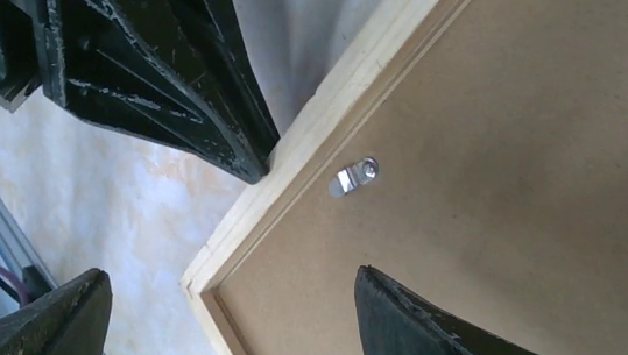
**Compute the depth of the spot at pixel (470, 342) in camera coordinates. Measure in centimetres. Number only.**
9.3

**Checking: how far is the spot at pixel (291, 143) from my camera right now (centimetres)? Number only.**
18.8

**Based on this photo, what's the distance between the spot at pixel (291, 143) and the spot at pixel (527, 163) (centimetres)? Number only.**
7.8

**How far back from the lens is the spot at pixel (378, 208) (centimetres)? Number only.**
18.3

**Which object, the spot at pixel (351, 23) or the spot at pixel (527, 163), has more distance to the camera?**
spot at pixel (351, 23)

